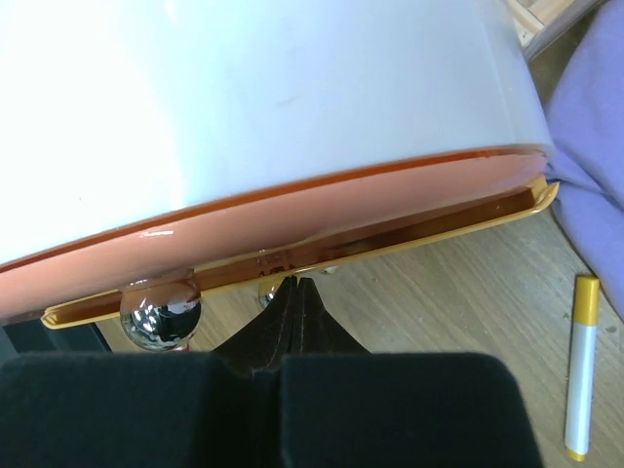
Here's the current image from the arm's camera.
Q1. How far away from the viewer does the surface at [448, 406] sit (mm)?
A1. 31 mm

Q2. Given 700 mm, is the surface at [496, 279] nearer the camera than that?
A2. Yes

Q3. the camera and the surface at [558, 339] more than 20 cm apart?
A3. Yes

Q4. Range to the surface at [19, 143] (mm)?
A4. 73 mm

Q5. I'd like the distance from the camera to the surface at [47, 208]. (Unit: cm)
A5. 7.3 cm

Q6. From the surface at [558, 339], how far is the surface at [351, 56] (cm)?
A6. 26.7 cm

